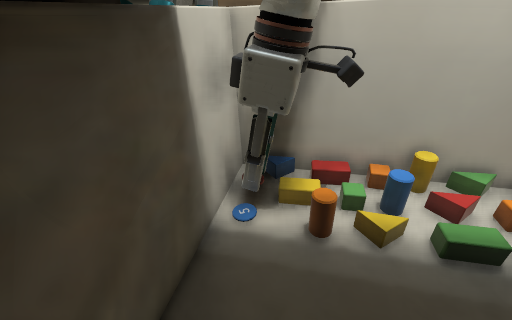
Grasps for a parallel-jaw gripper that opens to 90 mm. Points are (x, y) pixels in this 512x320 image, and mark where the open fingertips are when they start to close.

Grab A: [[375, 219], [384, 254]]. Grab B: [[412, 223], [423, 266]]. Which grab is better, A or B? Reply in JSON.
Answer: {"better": "A", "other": "slips"}

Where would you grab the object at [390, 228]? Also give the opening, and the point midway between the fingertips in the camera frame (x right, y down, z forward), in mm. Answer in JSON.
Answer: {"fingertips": [[358, 237], [413, 231]], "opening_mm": 70, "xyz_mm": [159, 92, 296]}

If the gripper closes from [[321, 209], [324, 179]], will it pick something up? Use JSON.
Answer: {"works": false, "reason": "finger_hits_object"}

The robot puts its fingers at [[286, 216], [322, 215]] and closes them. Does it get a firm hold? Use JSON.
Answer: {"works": false, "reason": "finger_hits_object"}

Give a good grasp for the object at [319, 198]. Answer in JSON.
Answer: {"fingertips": [[301, 210], [344, 218]]}

